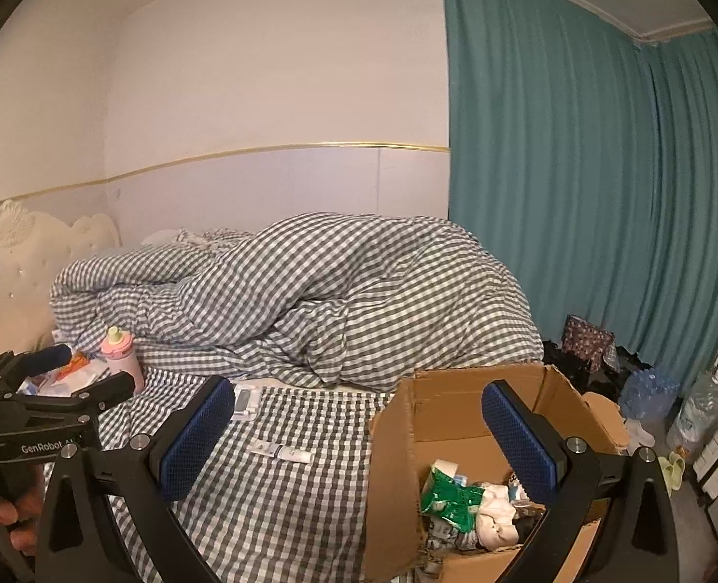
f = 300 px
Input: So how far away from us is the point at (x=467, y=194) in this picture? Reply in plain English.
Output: The camera sees the point at (x=467, y=194) at a depth of 52.8 in.
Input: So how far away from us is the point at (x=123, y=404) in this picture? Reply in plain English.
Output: The camera sees the point at (x=123, y=404) at a depth of 18.5 in.
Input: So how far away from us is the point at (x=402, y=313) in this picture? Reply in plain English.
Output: The camera sees the point at (x=402, y=313) at a depth of 21.5 in.
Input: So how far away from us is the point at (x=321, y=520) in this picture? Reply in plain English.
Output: The camera sees the point at (x=321, y=520) at a depth of 12.4 in.
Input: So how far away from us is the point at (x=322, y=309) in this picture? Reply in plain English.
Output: The camera sees the point at (x=322, y=309) at a depth of 22.0 in.
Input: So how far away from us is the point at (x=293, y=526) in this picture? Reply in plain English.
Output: The camera sees the point at (x=293, y=526) at a depth of 11.9 in.
